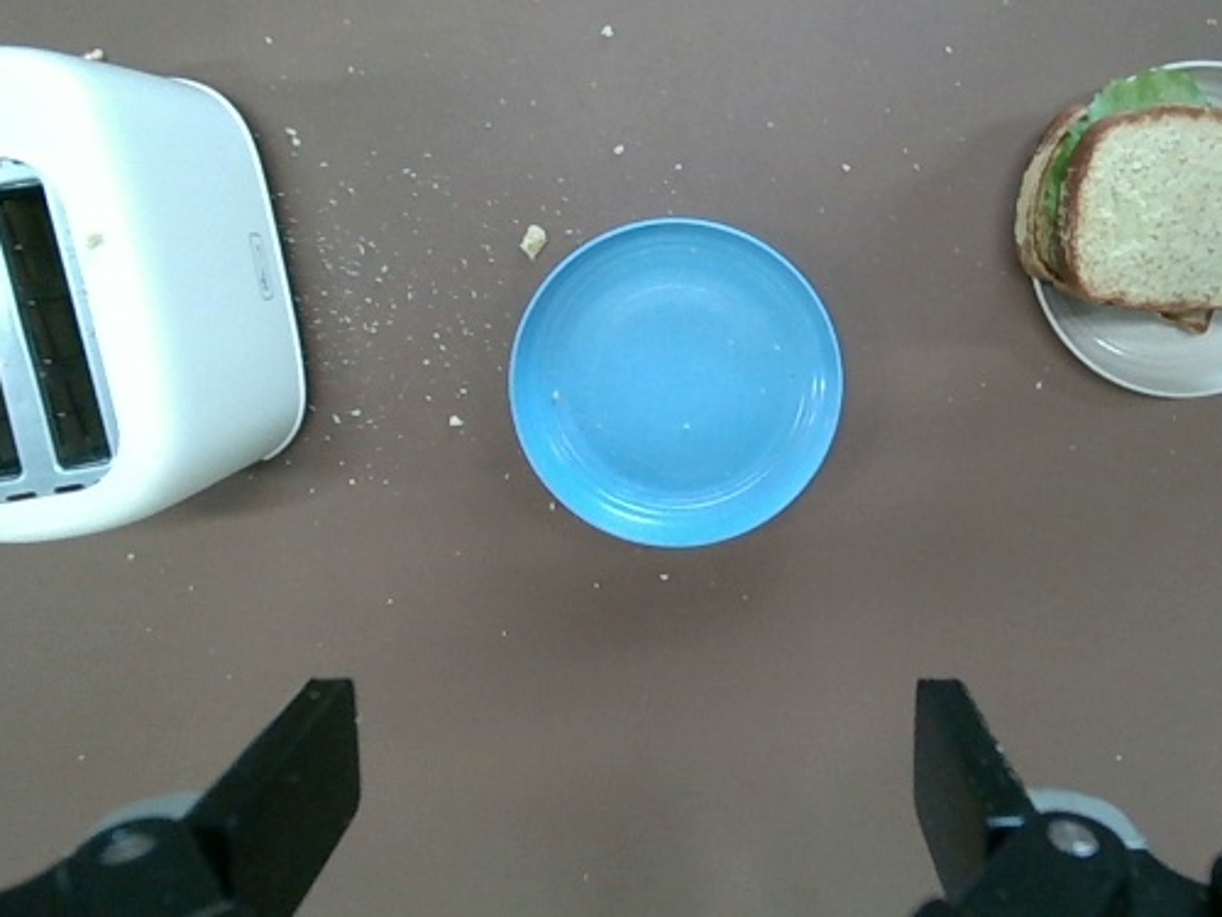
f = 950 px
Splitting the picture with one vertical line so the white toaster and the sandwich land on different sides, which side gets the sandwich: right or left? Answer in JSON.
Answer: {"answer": "right"}
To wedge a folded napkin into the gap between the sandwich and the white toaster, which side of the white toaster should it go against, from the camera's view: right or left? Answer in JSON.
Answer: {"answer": "right"}
